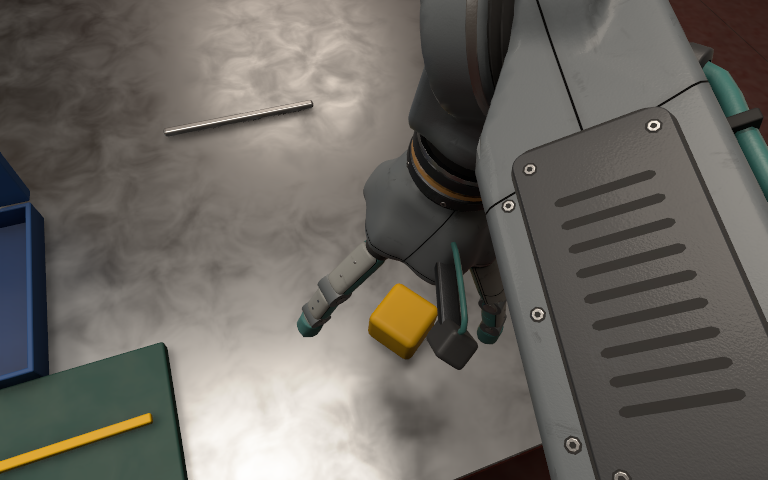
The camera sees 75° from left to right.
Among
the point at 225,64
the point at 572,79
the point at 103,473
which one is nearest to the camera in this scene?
the point at 572,79

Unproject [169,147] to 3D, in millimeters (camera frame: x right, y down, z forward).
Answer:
(-304, -131, 716)

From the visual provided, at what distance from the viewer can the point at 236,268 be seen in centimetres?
62.3

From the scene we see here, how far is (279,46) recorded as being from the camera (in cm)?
84.8

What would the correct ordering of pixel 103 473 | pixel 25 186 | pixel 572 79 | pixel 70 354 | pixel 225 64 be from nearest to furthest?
1. pixel 572 79
2. pixel 103 473
3. pixel 70 354
4. pixel 25 186
5. pixel 225 64

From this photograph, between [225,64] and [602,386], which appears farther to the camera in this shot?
[225,64]

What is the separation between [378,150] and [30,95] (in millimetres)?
522

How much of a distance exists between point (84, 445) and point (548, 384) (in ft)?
1.68

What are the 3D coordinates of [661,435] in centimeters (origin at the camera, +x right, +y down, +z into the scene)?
(6.3, 4.5, 11.5)

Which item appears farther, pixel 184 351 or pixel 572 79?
pixel 184 351

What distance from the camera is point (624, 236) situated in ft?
0.43

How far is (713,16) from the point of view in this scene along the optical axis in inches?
94.87

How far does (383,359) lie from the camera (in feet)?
1.89

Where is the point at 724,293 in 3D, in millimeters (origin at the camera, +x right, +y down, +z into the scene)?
(79, 12, 118)

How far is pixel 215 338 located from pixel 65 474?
0.598 ft

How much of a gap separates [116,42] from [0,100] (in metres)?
0.19

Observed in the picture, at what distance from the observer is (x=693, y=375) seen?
0.12m

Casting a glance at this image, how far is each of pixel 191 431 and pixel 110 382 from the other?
9.8cm

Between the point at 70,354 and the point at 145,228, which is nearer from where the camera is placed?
the point at 70,354

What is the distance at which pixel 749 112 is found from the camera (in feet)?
0.44

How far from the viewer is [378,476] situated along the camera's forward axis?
51.1 cm

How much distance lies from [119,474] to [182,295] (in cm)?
19.7

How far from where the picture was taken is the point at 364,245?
31.9 centimetres
